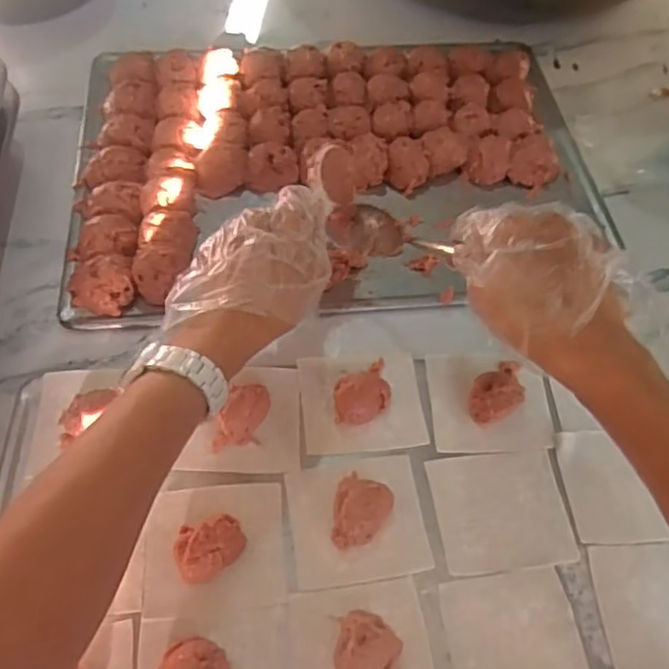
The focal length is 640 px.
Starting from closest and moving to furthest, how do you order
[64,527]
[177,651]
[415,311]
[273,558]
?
[64,527] < [177,651] < [273,558] < [415,311]

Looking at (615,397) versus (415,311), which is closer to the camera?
(615,397)

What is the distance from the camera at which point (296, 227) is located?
38.4 cm

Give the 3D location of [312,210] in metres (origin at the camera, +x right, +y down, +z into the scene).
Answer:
(-0.014, -0.079, 0.408)

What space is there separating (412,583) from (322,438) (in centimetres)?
10.8

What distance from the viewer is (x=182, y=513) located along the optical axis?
1.318ft

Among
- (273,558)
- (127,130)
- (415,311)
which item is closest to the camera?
(273,558)

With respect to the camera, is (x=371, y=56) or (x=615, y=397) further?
(x=371, y=56)

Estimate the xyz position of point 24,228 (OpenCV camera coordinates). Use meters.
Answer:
(-0.256, -0.088, 0.526)

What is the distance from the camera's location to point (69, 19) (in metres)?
0.677

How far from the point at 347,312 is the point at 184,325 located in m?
0.169

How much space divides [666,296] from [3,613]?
498mm

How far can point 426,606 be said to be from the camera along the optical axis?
0.377 meters

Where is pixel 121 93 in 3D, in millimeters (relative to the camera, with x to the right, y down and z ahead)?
(-190, -215, 569)

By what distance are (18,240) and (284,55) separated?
30.0 centimetres

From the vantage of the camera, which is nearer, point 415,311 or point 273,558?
point 273,558

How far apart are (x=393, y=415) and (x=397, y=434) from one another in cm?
1.4

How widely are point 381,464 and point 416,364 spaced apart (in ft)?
0.263

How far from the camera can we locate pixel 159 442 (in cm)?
30.1

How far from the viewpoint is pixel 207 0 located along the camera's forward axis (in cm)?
69.9

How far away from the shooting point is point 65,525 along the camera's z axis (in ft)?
0.831

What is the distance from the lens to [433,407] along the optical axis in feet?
1.474

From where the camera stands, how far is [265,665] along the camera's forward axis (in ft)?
1.175
